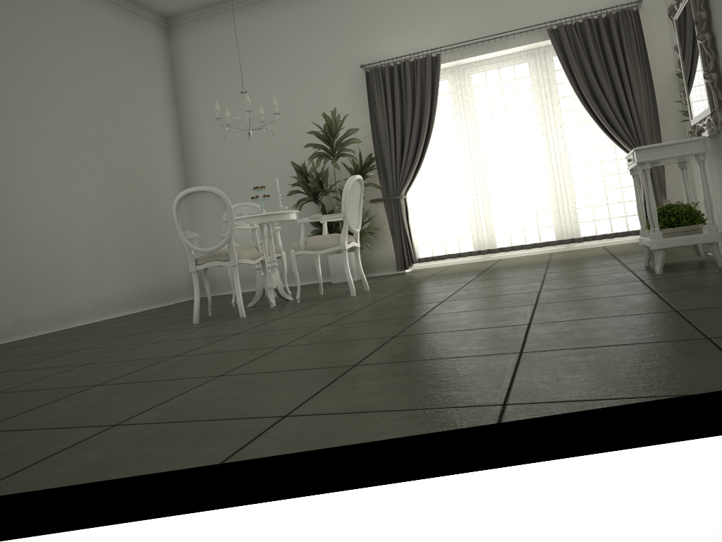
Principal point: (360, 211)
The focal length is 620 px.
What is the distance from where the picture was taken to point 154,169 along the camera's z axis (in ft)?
26.9

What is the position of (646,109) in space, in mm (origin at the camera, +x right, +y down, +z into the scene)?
(3138, -1130, 6831)

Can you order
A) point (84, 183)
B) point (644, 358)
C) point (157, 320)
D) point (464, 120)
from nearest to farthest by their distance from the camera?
point (644, 358)
point (157, 320)
point (84, 183)
point (464, 120)

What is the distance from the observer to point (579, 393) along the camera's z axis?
5.19ft

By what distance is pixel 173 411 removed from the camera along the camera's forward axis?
201cm

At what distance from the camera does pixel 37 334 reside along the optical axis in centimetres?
605

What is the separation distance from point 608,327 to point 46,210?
228 inches

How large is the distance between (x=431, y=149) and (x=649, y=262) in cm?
364

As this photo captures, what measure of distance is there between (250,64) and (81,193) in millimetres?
2922

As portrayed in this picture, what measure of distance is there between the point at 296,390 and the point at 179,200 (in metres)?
3.13

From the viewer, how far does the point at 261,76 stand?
850 centimetres

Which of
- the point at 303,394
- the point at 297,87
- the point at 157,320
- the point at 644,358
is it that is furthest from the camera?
the point at 297,87

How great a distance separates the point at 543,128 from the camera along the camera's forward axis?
7.32 m

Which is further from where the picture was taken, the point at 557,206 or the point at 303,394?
the point at 557,206

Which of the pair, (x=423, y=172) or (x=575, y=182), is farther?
(x=423, y=172)

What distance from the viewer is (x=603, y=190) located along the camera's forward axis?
709cm

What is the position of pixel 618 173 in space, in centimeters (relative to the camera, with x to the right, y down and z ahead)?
(289, -44, 701)

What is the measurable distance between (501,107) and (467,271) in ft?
7.22

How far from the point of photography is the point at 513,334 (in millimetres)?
2536

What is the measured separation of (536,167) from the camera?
24.2 feet

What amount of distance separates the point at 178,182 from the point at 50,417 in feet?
22.1

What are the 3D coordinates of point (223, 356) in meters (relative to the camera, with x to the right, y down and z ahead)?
(-0.67, 0.70, 3.03)
